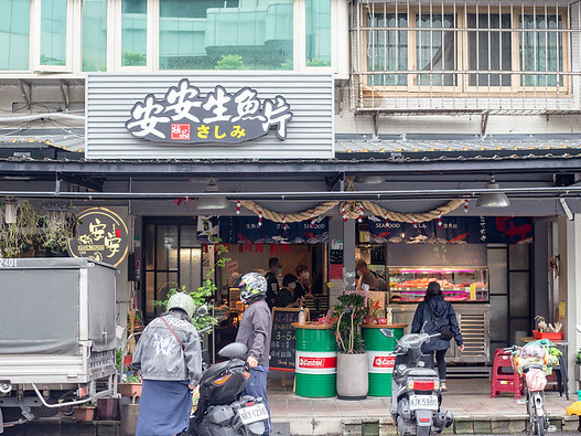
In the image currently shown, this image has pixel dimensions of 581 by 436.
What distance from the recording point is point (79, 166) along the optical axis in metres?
11.0

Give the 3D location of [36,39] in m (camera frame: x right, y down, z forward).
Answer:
(-4.19, -2.95, 13.26)

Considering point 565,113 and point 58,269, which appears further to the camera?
point 565,113

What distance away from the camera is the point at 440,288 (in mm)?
14281

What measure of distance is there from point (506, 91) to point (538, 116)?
68 cm

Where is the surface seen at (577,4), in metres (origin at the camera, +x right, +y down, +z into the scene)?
(4.84, -3.60, 14.10)

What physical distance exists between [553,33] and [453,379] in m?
6.29

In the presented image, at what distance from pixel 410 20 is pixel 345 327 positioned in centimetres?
534

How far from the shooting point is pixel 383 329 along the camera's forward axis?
42.3 ft

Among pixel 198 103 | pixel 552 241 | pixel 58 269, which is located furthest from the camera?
pixel 552 241

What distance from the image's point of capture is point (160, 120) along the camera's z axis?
11881mm

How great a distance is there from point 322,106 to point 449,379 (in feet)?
19.2

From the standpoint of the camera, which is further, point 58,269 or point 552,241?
point 552,241

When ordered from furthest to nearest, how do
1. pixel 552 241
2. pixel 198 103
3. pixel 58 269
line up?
pixel 552 241 → pixel 198 103 → pixel 58 269

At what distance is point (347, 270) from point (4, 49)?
22.6ft

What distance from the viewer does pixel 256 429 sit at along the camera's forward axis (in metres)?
9.18

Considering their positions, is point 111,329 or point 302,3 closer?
point 111,329

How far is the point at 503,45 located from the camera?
1412cm

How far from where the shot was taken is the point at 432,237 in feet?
46.6

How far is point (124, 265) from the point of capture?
13.3 meters

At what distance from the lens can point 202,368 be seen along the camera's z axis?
9.43 metres

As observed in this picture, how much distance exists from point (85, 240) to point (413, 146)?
5095 millimetres

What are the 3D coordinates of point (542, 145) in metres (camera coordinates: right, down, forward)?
(3.89, -1.12, 12.80)
